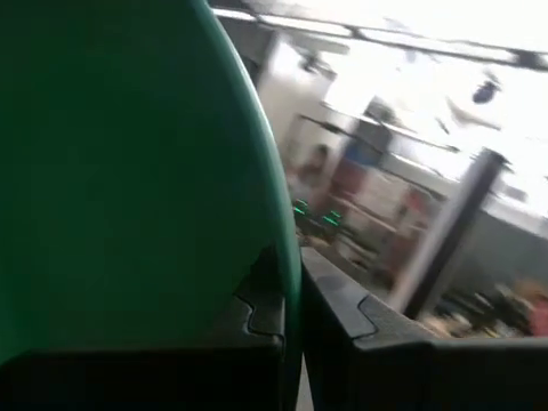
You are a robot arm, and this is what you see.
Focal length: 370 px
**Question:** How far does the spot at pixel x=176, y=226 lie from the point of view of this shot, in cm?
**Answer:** 15.2

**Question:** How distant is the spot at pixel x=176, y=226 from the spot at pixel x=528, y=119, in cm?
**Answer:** 379.9

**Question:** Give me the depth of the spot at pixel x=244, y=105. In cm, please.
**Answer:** 8.7

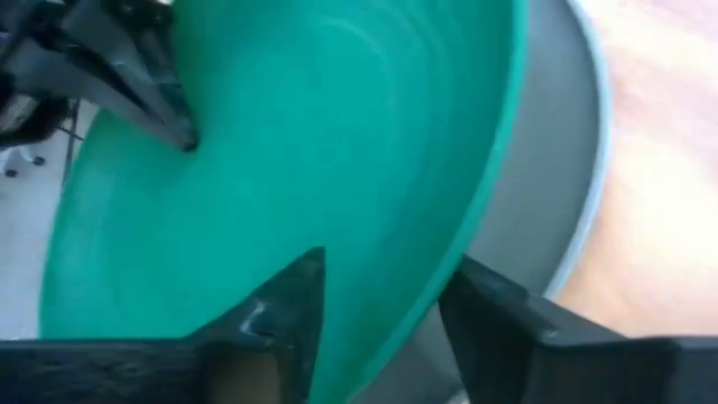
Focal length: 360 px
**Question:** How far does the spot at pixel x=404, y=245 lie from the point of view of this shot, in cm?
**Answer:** 12.0

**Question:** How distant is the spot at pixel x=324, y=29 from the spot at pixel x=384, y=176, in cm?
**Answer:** 9.2

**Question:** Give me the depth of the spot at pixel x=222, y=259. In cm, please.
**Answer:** 16.5

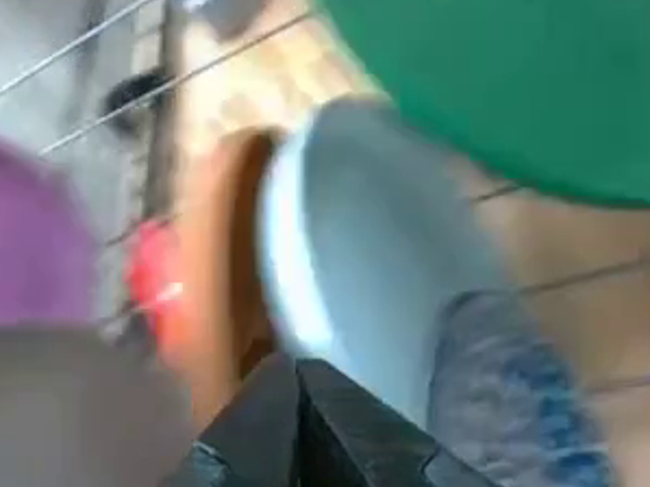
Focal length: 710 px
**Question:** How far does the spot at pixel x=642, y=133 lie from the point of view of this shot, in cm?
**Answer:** 34.1

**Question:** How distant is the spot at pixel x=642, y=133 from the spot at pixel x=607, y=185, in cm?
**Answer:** 6.6

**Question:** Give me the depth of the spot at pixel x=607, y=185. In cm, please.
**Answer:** 29.2

